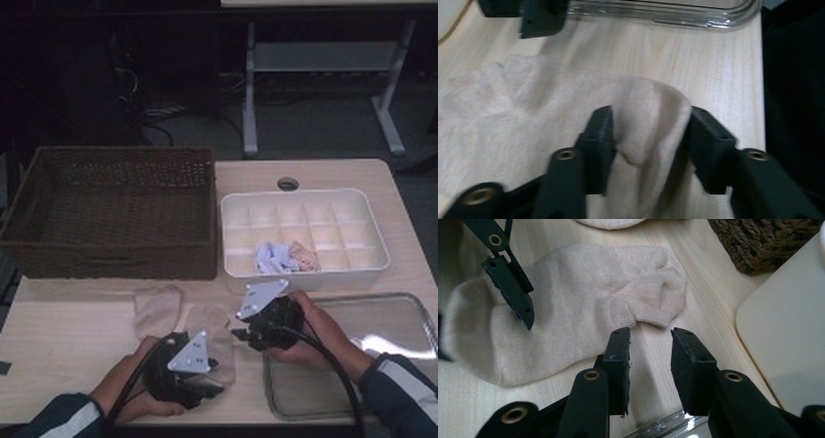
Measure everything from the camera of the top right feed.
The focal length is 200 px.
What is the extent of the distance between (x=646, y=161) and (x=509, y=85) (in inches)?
4.00

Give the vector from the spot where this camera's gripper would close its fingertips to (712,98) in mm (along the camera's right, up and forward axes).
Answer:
(41, 14, 8)

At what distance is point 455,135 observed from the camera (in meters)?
0.117

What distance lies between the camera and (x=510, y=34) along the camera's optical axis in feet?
0.474

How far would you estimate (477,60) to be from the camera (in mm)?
137

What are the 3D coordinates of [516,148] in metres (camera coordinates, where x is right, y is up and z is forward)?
(-0.066, -0.023, 0.113)

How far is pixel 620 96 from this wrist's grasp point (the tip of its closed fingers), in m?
0.023

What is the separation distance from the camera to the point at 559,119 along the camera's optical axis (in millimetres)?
119

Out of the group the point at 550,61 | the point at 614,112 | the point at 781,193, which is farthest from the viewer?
the point at 550,61

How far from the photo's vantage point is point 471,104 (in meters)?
0.124

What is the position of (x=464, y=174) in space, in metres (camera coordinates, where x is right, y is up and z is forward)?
(-0.093, -0.036, 0.109)

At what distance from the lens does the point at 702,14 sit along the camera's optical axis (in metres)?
0.142

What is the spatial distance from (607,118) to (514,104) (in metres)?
0.073

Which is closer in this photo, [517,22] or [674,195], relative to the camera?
[674,195]

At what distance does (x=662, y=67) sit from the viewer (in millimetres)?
131

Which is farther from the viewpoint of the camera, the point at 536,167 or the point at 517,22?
the point at 517,22

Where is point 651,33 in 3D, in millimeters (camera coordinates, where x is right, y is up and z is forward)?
(15, 55, 141)

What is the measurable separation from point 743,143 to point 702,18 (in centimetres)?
9.1

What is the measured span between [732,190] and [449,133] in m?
0.153

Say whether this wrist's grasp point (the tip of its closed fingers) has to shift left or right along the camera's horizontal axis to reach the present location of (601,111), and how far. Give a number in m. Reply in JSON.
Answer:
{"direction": "left", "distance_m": 0.024}

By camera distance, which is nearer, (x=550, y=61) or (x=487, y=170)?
(x=487, y=170)

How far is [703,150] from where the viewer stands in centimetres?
7.7

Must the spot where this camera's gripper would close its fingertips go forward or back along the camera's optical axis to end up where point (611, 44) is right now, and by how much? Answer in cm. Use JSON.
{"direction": "forward", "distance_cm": 2.5}

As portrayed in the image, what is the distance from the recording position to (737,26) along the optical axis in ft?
0.464

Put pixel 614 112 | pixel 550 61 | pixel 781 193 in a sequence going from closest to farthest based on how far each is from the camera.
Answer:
pixel 781 193, pixel 614 112, pixel 550 61

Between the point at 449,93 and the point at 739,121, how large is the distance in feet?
0.596
